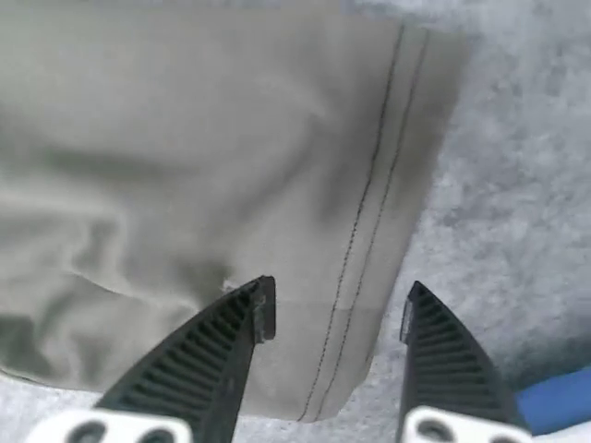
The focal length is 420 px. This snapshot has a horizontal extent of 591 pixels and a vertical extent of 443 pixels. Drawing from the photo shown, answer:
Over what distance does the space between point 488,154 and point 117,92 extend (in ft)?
0.41

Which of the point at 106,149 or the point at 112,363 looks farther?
the point at 112,363

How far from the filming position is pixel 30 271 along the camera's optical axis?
6.70 inches

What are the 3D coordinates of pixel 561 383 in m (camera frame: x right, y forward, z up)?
(0.097, 0.157, -0.061)

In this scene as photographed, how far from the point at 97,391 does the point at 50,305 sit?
5.0 cm

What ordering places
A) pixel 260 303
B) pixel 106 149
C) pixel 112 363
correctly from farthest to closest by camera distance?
pixel 112 363 > pixel 106 149 > pixel 260 303

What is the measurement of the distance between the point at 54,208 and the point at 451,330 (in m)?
0.14

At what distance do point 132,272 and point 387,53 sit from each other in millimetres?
122

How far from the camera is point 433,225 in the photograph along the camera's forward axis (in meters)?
0.15

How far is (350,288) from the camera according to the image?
16.7 cm

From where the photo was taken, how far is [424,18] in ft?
0.40

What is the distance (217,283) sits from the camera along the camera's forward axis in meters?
0.17

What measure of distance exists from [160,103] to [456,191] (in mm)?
105

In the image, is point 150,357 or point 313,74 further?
point 313,74

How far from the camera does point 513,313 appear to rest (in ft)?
0.56

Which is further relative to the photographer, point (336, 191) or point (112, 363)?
point (112, 363)

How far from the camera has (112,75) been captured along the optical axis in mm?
133

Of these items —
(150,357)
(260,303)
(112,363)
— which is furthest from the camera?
(112,363)

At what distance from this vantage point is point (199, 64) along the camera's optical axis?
130mm

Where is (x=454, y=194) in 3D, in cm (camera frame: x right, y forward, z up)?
(5.3, 14.7, 1.0)

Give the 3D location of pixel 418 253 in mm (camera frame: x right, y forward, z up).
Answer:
(43, 158, -12)

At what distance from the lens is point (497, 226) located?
0.499 ft

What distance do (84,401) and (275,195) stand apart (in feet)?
0.49
